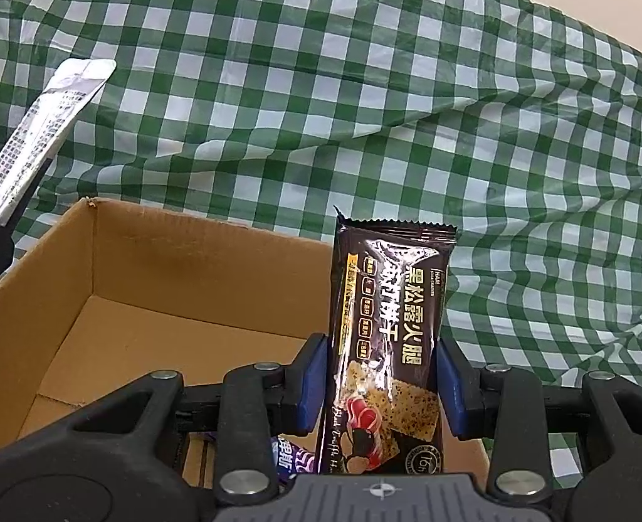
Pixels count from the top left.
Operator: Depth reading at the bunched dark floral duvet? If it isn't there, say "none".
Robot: none
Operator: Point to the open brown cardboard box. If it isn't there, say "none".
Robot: (93, 293)
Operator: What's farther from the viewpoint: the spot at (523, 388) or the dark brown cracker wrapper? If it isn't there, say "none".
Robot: the dark brown cracker wrapper
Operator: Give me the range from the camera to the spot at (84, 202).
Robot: 358 millimetres
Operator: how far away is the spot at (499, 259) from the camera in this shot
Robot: 629 millimetres
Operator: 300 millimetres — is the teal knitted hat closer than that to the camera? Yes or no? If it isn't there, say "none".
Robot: none
